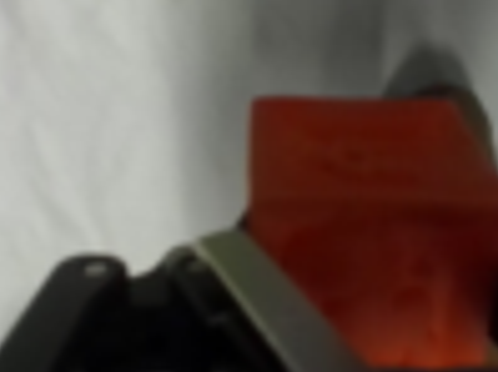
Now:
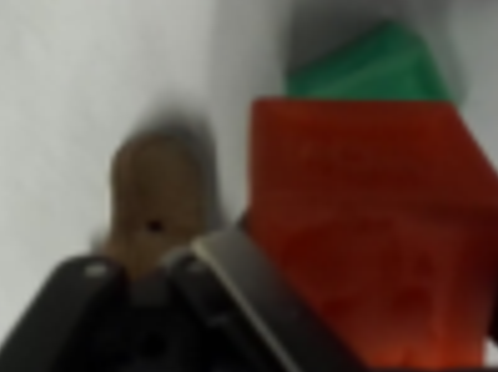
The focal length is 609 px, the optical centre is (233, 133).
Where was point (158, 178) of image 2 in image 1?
hidden
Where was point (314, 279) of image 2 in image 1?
moved
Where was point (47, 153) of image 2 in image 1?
hidden
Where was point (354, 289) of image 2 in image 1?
moved
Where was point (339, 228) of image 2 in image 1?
moved
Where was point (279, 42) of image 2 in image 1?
out of view
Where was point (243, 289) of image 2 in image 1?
on the gripper
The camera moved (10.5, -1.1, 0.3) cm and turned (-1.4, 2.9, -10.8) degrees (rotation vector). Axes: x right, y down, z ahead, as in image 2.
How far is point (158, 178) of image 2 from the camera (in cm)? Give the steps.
In image 1: hidden, so can't triangulate
Estimated depth ≈ 24.2 cm
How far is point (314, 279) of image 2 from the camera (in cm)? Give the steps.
In image 1: it moved, so can't triangulate
Estimated depth ≈ 12.3 cm
